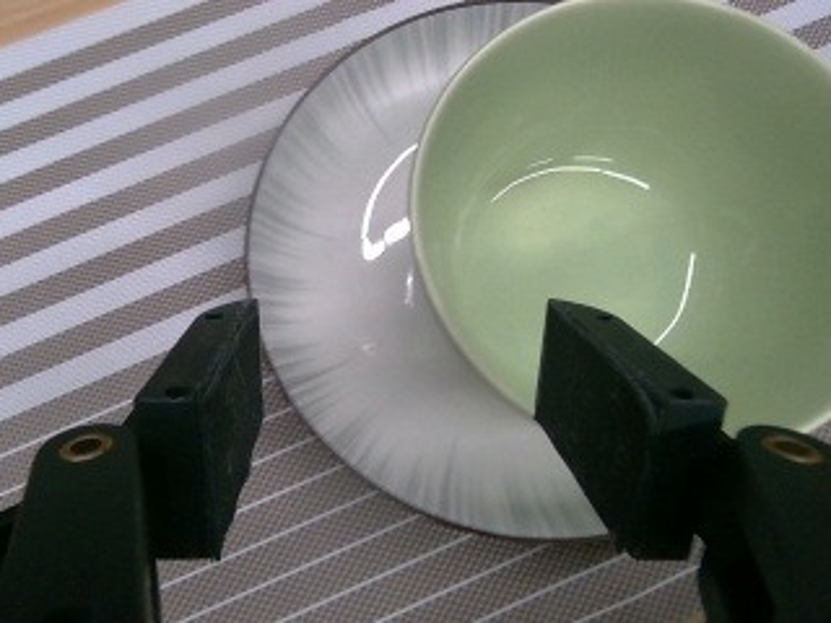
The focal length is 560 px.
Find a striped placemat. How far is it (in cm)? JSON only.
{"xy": [37, 180], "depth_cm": 22.4}
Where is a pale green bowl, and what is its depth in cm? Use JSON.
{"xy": [655, 175], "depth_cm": 19.0}
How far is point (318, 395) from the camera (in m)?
0.180
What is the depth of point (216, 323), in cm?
9.4
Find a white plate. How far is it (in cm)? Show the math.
Pixel: (390, 395)
Edge pixels: (382, 35), (440, 517)
Size in pixels = sqrt((440 - 382)**2 + (517 - 35)**2) = 485 px
Real size ~ 16.2 cm
Depth = focal length * real size / size in pixels = 560 * 16.2 / 485 = 18.7 cm
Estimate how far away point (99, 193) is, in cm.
22.3
